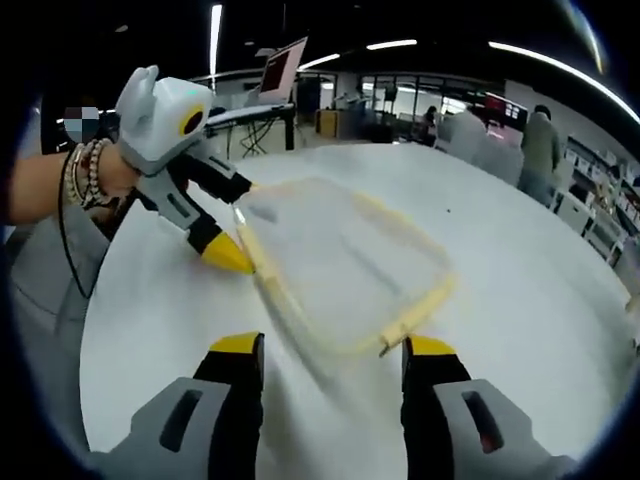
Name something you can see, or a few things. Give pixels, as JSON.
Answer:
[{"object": "container", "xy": [345, 260]}]

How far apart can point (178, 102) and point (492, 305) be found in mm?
341

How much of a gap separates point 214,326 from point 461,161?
103.7 cm

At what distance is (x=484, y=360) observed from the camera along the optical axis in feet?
0.416

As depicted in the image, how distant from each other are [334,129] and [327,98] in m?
1.448

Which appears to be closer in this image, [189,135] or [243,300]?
[189,135]

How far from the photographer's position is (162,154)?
11.6 cm

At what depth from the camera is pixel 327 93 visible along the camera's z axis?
4904 mm

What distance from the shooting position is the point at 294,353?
0.144 m

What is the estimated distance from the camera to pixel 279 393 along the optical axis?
0.117 meters

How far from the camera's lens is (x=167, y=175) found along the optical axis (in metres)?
0.135

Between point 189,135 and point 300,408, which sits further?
point 189,135

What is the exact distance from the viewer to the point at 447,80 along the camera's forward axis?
11.434 feet

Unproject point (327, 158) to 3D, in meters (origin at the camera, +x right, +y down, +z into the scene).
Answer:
(-0.002, -0.238, 0.559)

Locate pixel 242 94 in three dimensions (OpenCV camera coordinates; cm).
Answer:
(-238.1, -413.6, 445.1)

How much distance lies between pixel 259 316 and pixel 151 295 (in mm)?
136

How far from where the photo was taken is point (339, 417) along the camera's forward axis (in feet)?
0.344

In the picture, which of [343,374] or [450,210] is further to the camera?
[450,210]
